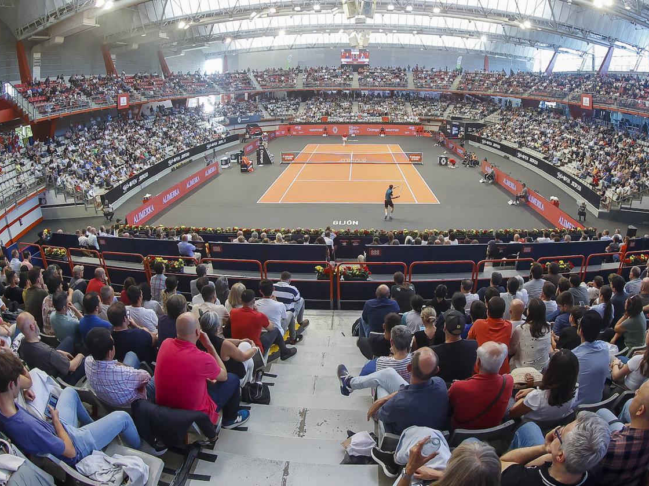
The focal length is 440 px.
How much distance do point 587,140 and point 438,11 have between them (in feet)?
69.3

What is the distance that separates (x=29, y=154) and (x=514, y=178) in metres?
33.0

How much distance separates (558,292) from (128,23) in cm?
4534

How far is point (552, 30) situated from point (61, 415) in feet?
171

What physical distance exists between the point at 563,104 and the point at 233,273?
46.9 m

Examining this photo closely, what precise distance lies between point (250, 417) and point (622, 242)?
51.6 feet

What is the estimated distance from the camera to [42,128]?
1316 inches

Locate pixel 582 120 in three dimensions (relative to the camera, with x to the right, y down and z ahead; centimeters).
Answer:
(2437, -1162, 4143)

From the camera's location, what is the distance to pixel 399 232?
1921 centimetres

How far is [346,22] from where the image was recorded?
60.4 meters

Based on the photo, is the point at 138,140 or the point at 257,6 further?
the point at 257,6

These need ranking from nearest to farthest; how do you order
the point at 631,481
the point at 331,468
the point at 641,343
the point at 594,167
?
the point at 631,481, the point at 331,468, the point at 641,343, the point at 594,167

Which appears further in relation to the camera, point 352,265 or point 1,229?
point 1,229

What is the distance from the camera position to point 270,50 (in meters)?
73.0

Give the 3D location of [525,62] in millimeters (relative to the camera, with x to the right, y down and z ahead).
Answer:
(35689, -31985, 77917)

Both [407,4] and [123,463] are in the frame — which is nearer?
[123,463]

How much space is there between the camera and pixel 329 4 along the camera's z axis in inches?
1805

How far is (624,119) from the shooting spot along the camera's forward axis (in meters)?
38.5

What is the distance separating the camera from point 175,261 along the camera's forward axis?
517 inches

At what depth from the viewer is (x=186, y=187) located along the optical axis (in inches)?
1177

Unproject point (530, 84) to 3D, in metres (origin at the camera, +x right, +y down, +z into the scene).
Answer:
(24.27, -18.73, 51.78)

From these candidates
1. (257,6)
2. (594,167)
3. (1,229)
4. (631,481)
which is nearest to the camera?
(631,481)

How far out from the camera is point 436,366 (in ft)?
14.3
